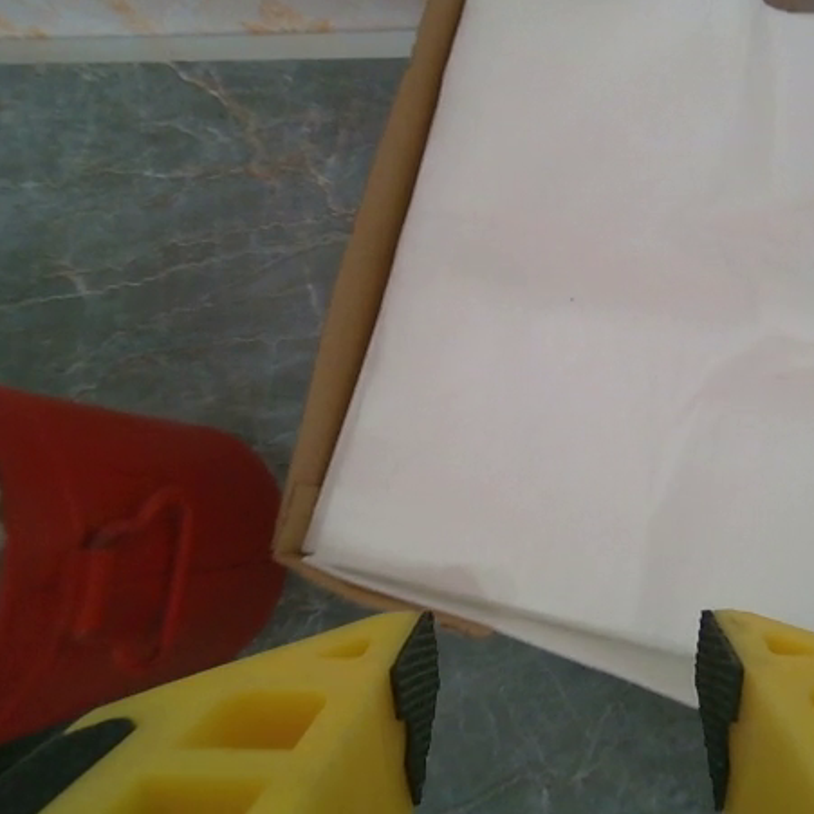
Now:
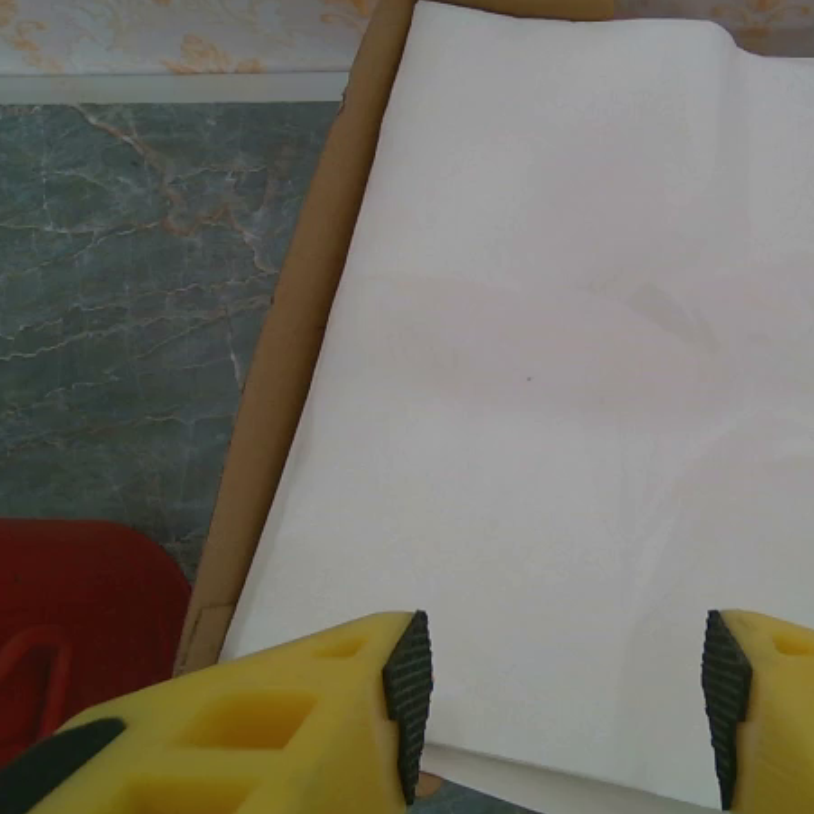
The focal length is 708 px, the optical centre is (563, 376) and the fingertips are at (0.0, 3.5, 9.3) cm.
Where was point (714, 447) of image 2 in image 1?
[732, 359]
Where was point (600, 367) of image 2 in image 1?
[632, 288]
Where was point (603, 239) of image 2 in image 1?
[638, 176]
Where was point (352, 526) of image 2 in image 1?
[418, 422]
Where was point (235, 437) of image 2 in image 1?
[322, 345]
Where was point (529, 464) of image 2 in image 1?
[568, 372]
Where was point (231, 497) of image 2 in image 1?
[319, 393]
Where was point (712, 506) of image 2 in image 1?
[728, 410]
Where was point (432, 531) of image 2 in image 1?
[484, 428]
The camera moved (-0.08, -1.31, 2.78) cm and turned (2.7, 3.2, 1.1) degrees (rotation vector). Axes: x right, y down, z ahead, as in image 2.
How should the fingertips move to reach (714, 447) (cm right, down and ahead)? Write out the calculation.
Same point in image 1: (732, 359)
Lens distortion: small
With the camera's turn undone = (732, 359) rotated by (-2.7, -3.2, -1.1) degrees = (691, 390)
Shift in y = 390 - 447 = -57 px
Pixels from centre = 390 - 376 = 14 px
Depth = (focal length * move down - pixels from centre * move ahead) / shift = (708 * (-1.31) - 14 * 2.78) / (-57) = (-927.48 - 38.92) / (-57) = -966.4 / (-57) = 17.0 cm
Right of the camera = (x - centre x) * depth / focal length = (714 - 563) * 17.0 / 708 = 3.6 cm
Down from the camera = (y - centre y) * depth / focal length = (447 - 376) * 17.0 / 708 = 1.7 cm
Offset = (right, down, depth) - fingertips = (3.6, 1.7, 17.0) - (0.0, 3.5, 9.3) = (3.6, -1.8, 7.7) cm
Between the fingers? no
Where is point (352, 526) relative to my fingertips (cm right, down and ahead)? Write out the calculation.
Same point in image 1: (418, 422)
Lens distortion: small
With the camera's turn undone = (418, 422) rotated by (-2.7, -3.2, -1.1) degrees = (377, 460)
Shift in y = 460 - 526 = -66 px
Pixels from centre = 460 - 376 = 84 px
Depth = (focal length * move down - pixels from centre * move ahead) / shift = (708 * (-1.31) - 84 * 2.78) / (-66) = (-927.48 - 233.52) / (-66) = -1161 / (-66) = 17.6 cm
Right of the camera = (x - centre x) * depth / focal length = (352 - 563) * 17.6 / 708 = -5.2 cm
Down from the camera = (y - centre y) * depth / focal length = (526 - 376) * 17.6 / 708 = 3.7 cm
Offset = (right, down, depth) - fingertips = (-5.2, 3.7, 17.6) - (0.0, 3.5, 9.3) = (-5.2, 0.2, 8.3) cm
Between the fingers? no
